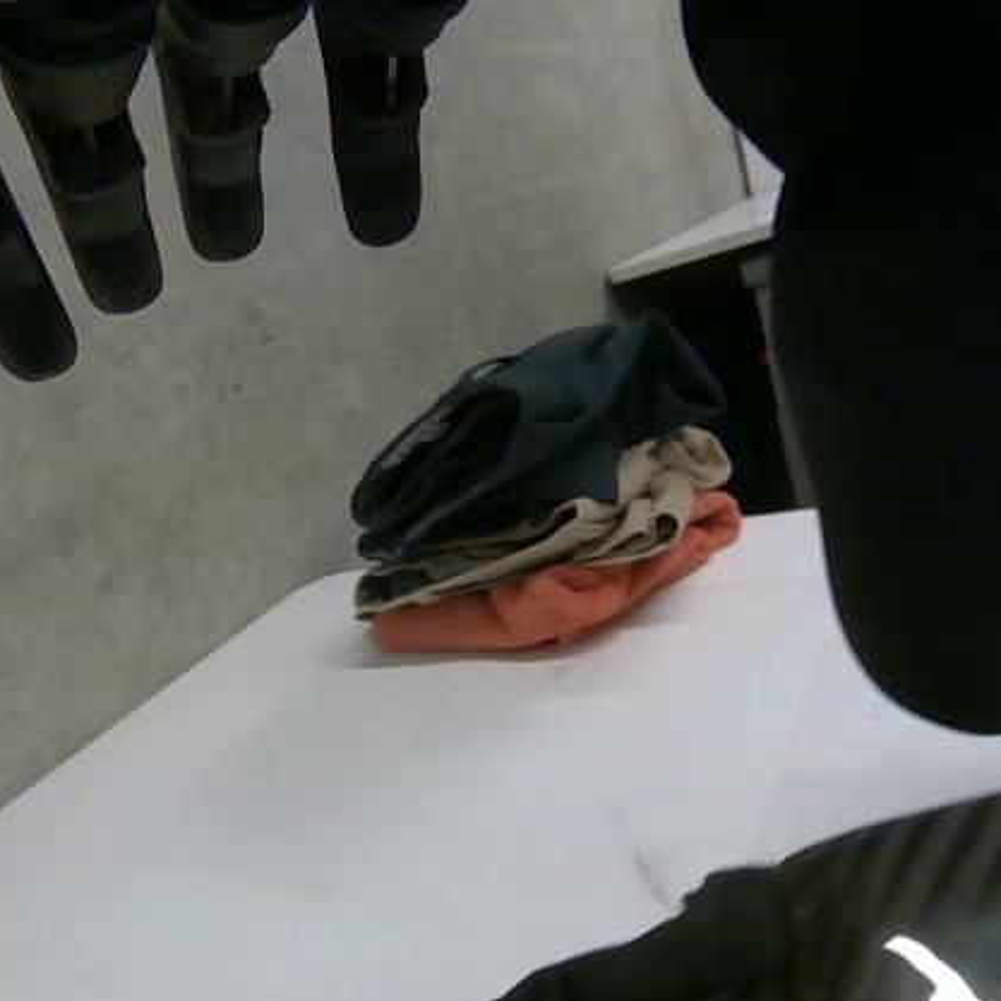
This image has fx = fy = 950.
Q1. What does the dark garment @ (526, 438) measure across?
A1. About 9.5 cm

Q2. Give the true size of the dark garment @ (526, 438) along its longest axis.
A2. About 24.8 cm

